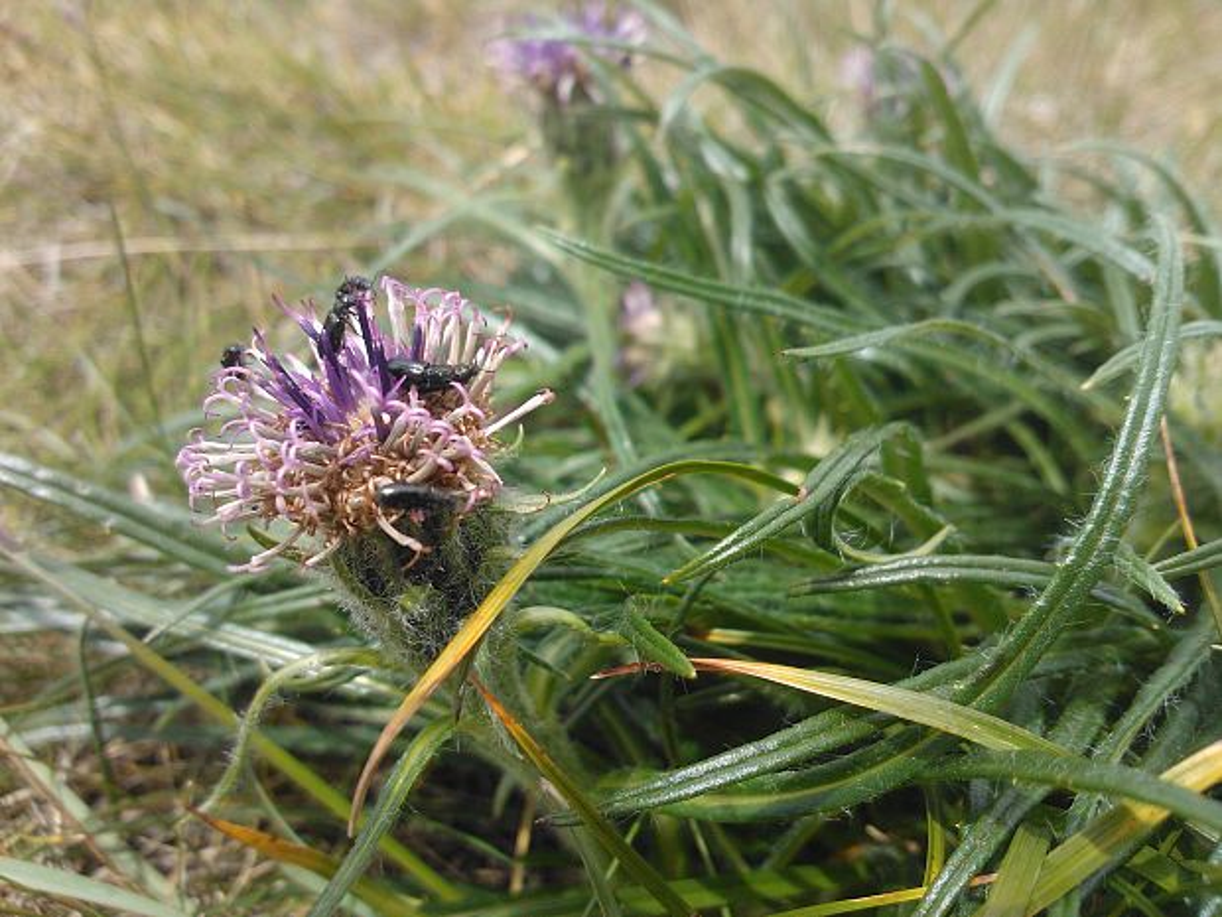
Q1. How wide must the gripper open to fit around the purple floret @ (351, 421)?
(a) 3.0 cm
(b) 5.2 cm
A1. a

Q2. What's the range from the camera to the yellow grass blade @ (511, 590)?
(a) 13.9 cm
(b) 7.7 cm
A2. a

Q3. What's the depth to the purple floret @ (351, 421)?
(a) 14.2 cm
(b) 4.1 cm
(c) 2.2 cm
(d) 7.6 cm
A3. a

